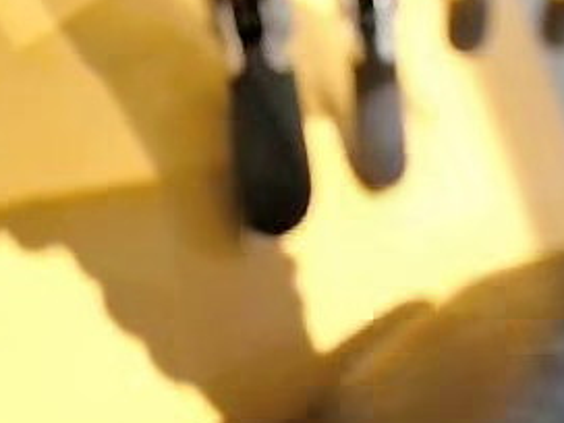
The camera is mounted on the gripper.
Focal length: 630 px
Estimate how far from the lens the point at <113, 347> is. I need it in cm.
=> Maybe 17.1 cm.
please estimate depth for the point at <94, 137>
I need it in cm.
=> 17.3 cm from the camera.
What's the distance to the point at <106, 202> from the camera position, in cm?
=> The point at <106, 202> sits about 17.4 cm away.
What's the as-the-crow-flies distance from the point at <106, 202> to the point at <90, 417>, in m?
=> It's about 0.053 m.
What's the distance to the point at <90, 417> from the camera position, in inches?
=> Roughly 6.5 in from the viewpoint.
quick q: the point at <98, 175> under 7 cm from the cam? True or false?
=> False
